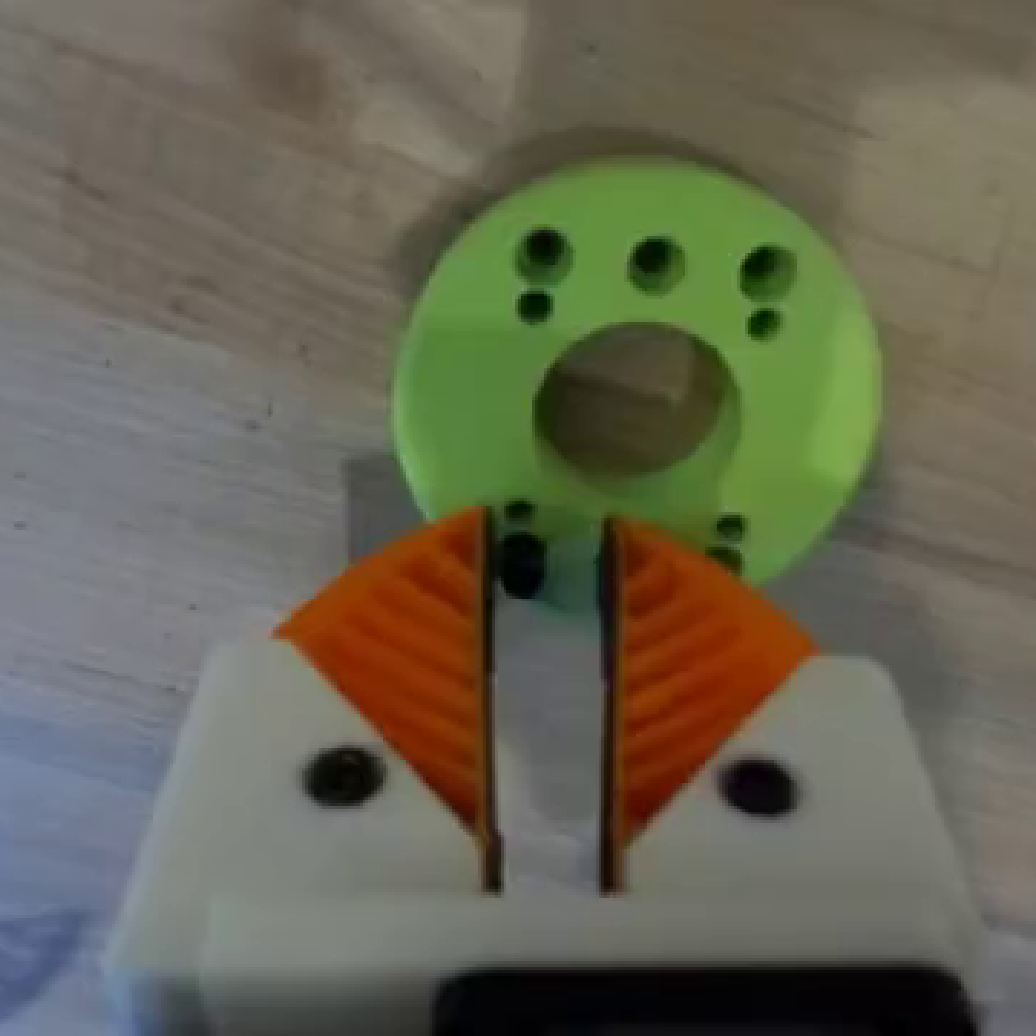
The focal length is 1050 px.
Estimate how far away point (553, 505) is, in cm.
20.7
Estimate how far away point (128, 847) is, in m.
0.26
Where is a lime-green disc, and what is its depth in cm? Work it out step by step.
Location: (810, 375)
Endpoints: (393, 412), (875, 344)
Size in the image = √((875 - 393)² + (412 - 344)²) = 487 px
Actual size ≈ 8.6 cm
Distance from the camera = focal length × actual size / size in the image = 1050 × 8.6 / 487 = 18.5 cm
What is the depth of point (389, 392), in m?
0.21
